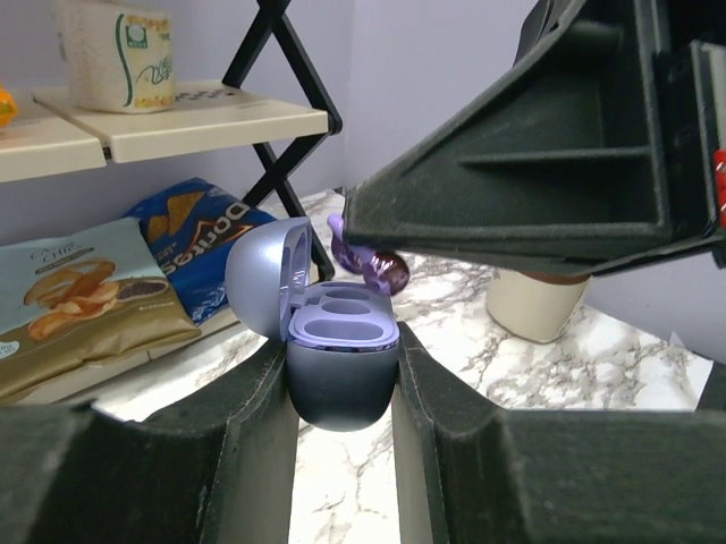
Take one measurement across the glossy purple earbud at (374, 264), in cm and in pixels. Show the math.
Physical span: about 2.5 cm
Edge pixels: (333, 236), (405, 286)
Span in the image = sqrt((405 - 333)^2 + (286 - 236)^2) = 88 px
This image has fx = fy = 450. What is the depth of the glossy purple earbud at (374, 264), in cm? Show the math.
Distance = focal length * physical span / span in the image = 450 * 2.5 / 88 = 12.8 cm
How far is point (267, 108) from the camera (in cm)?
50.4
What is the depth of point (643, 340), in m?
0.570
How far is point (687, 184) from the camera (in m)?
0.109
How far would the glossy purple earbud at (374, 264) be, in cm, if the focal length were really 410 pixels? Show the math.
Distance = focal length * physical span / span in the image = 410 * 2.5 / 88 = 11.6 cm
